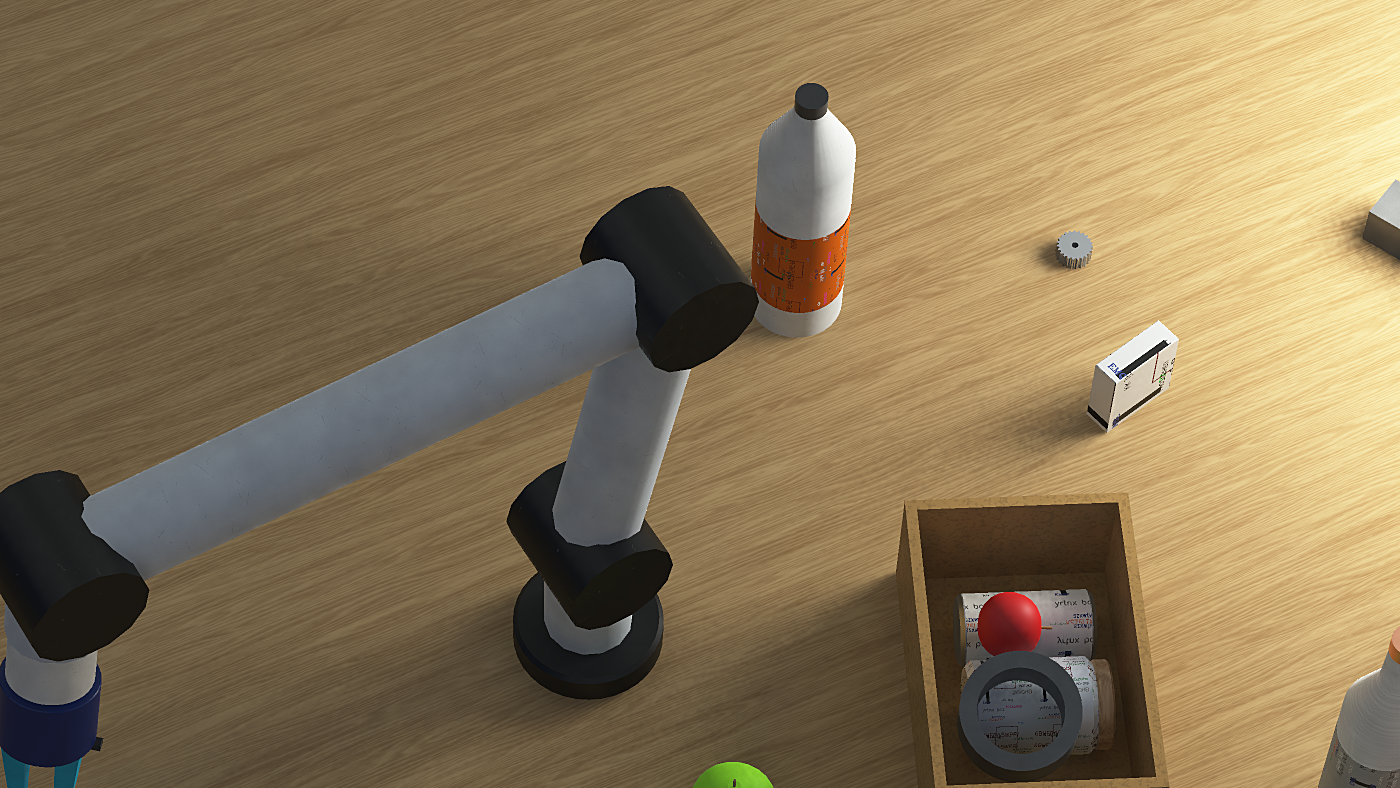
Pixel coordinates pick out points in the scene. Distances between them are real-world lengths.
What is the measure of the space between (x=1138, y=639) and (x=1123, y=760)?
0.129m

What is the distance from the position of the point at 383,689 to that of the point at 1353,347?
3.222 feet

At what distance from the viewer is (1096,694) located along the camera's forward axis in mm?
3804

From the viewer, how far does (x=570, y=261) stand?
13.634ft

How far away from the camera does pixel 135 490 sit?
11.256 ft

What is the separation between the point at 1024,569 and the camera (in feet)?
12.986

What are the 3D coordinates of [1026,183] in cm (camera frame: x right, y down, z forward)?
(31.7, -20.4, 422.4)

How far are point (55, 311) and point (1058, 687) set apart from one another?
1.037 meters

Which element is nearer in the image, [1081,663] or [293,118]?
[1081,663]

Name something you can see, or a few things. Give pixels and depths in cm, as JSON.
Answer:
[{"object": "box", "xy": [1132, 376], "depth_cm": 400.9}, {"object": "gear", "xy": [1074, 250], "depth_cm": 416.0}]

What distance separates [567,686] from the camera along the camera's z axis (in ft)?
12.676

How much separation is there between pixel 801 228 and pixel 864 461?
231 millimetres

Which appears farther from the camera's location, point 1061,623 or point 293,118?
point 293,118

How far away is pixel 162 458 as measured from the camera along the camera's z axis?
4.015 meters

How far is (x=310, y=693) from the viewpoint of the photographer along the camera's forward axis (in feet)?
12.723

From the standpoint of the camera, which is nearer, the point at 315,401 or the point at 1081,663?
the point at 315,401

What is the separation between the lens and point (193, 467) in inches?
135.28

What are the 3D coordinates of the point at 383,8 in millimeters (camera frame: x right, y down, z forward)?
(-314, -383, 4325)
